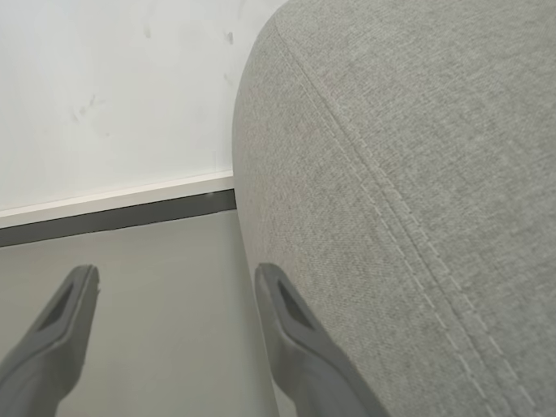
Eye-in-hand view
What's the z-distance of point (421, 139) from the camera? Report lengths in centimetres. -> 15.5 centimetres
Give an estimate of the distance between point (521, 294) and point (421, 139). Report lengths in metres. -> 0.066 metres
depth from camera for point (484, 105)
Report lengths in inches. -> 6.0 inches
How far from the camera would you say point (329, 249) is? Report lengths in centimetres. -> 16.3 centimetres
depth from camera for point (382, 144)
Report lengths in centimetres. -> 16.5 centimetres
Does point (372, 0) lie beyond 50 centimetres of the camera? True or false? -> false
